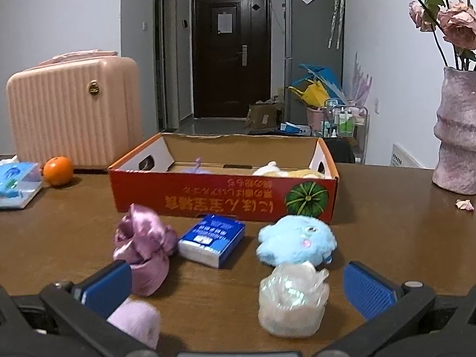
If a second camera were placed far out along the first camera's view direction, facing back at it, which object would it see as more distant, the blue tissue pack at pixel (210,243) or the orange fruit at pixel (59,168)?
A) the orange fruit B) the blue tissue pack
B)
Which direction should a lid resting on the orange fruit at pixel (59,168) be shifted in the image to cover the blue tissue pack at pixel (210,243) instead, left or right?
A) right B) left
A)
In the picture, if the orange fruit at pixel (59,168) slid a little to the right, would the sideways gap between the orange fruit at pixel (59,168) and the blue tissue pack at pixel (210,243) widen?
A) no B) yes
A)
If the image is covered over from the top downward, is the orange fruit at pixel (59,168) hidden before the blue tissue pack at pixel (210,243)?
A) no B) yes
B)
